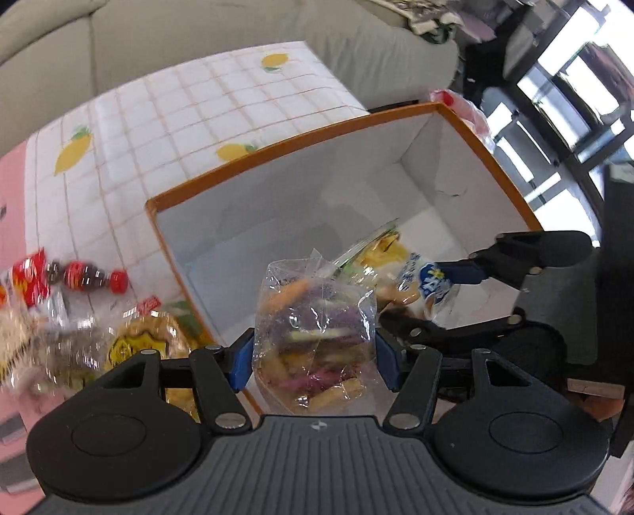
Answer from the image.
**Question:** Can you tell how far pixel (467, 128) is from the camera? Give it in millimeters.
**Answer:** Relative to the camera, pixel (467, 128) sits at a depth of 257 millimeters.

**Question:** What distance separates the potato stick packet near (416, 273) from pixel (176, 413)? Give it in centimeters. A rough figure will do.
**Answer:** Measured in 3D, the distance from the potato stick packet near (416, 273) to pixel (176, 413) is 19 centimeters.

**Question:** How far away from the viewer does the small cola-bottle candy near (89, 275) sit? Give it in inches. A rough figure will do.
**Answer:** The small cola-bottle candy near (89, 275) lies at roughly 8 inches from the camera.

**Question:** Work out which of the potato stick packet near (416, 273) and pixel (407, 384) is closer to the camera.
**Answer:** Between the potato stick packet near (416, 273) and pixel (407, 384), the one that comes first in depth is pixel (407, 384).

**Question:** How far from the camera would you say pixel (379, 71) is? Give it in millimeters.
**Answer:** The estimated depth of pixel (379, 71) from the camera is 639 millimeters.

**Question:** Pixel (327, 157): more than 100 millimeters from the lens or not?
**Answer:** Yes

